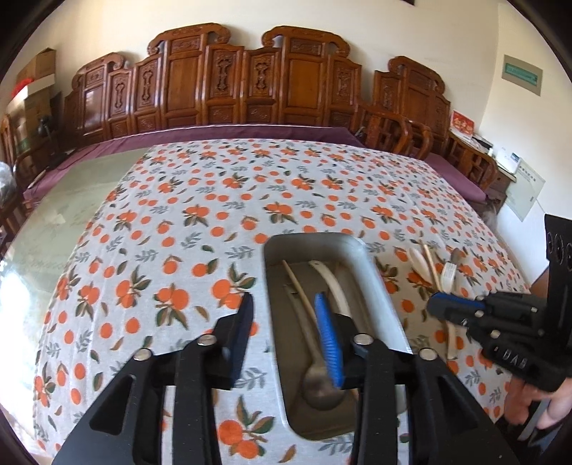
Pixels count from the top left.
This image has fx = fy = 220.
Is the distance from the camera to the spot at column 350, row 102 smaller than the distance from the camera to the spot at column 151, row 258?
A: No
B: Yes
A
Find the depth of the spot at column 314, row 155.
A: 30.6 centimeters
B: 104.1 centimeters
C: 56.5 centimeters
C
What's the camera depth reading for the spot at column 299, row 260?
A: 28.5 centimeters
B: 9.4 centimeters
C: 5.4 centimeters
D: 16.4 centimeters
A
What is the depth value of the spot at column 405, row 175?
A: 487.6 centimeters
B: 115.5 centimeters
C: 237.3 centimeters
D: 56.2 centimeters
D
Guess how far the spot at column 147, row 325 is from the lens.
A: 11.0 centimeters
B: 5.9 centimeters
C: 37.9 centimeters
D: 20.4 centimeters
D
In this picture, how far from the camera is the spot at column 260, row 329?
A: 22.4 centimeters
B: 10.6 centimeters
A
